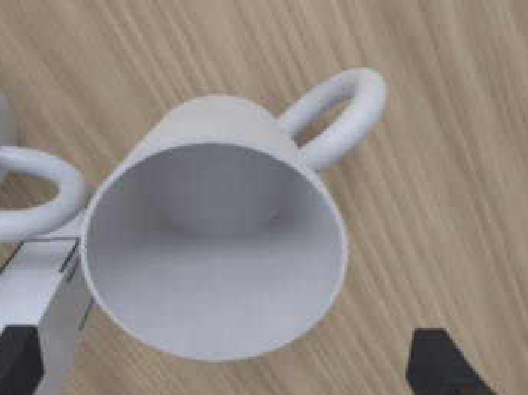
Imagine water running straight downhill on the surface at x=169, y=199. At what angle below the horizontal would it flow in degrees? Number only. 0
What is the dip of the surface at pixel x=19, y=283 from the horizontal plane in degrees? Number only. 90
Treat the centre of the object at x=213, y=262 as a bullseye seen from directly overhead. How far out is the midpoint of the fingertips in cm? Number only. 1
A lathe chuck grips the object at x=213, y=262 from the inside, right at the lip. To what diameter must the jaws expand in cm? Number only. 8
